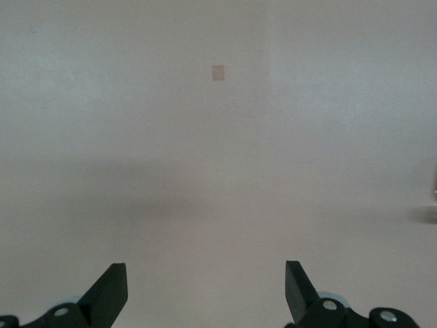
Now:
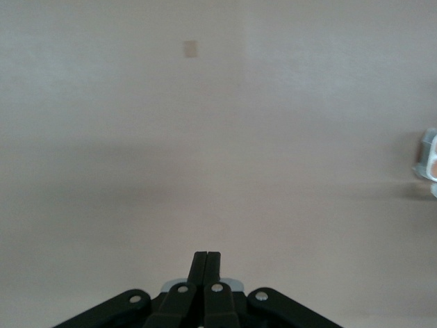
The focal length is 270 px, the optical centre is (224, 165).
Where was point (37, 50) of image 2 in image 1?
[77, 72]
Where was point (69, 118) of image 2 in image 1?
[100, 135]
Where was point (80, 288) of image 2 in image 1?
hidden
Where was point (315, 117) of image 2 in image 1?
[336, 139]
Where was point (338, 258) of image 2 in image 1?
[358, 280]
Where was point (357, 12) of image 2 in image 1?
[377, 41]
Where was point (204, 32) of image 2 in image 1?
[232, 57]
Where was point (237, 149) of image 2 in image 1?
[260, 168]
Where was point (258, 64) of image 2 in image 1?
[282, 88]
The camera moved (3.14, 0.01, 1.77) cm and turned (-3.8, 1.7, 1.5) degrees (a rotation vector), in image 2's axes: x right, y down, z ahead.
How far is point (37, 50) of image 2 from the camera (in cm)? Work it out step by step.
Same point in image 1: (77, 72)
Lens distortion: small
With the camera's turn undone = (77, 72) rotated by (3.8, -1.7, -1.5) degrees = (60, 54)
Disparity in x = 60 - 37 = 23 px
Pixels from centre = 60 - 224 = -164 px
Depth = (focal length * move right - pixels from centre * move ahead) / disparity = (270 * 3.14 - (-164) * 1.77) / 23 = (847.8 - (-290.28)) / 23 = 1138.08 / 23 = 49.5 cm
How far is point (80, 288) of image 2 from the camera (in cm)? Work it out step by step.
Same point in image 1: hidden, so can't triangulate
Depth ≈ 61.6 cm
